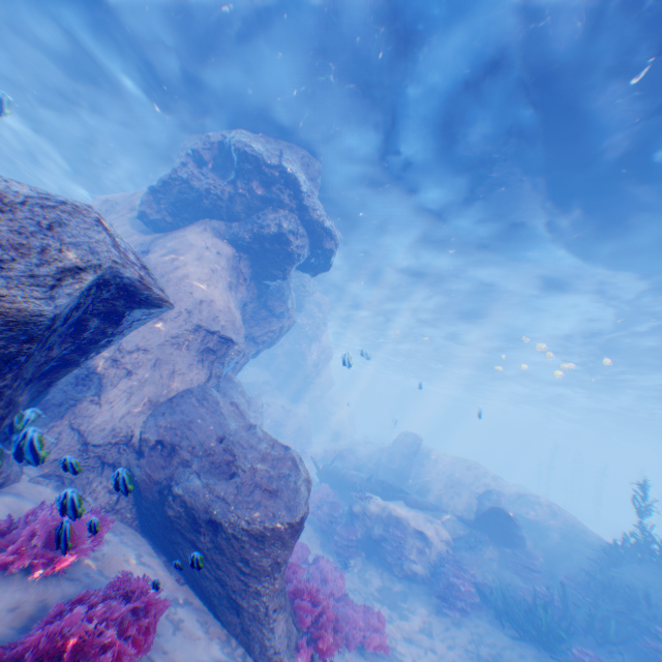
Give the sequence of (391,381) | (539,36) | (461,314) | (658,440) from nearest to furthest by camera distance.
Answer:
1. (539,36)
2. (461,314)
3. (658,440)
4. (391,381)

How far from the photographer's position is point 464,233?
47.8 feet

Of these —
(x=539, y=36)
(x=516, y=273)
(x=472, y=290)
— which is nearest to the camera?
(x=539, y=36)

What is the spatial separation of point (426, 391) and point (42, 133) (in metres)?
65.2

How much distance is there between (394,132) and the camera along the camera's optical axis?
419 inches

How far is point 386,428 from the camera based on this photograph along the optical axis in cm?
6288

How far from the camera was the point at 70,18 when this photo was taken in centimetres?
1002

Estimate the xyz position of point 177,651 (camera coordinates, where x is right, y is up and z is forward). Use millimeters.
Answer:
(-1914, -3990, 4125)

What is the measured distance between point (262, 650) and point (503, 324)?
74.9 ft

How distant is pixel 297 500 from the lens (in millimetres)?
6090

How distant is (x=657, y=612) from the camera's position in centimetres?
1016

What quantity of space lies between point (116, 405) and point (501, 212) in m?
13.9

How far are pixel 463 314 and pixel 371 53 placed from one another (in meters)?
18.1

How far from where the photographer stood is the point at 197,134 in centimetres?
1340

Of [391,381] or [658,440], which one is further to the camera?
[391,381]

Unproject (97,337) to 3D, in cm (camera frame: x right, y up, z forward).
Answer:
(-342, -10, 486)

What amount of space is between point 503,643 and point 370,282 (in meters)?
18.2

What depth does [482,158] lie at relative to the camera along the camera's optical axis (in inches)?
419

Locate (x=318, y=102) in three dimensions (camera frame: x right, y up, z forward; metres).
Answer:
(-0.41, 7.16, 10.39)

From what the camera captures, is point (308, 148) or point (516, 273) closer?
point (308, 148)

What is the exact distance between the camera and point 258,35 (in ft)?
29.3

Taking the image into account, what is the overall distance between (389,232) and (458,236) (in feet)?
10.5

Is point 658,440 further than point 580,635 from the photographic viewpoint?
Yes
